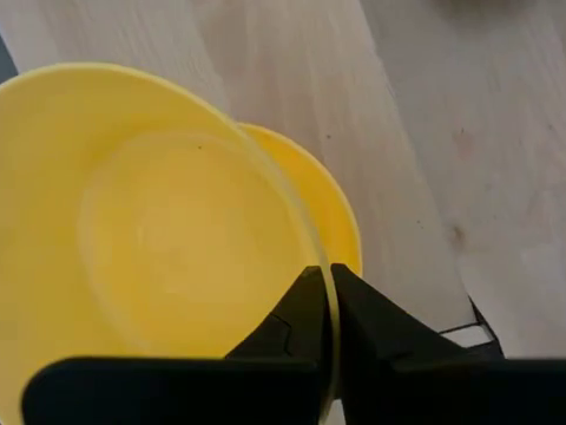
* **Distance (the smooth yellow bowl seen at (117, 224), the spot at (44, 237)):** 25 millimeters.
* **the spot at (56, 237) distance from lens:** 140 millimeters.
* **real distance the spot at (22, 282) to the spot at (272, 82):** 143 millimeters.
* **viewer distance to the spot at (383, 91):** 187 millimeters.
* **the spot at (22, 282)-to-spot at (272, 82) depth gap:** 65 millimeters.
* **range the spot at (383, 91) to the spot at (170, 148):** 111 millimeters.
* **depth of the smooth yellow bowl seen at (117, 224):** 143 millimeters.
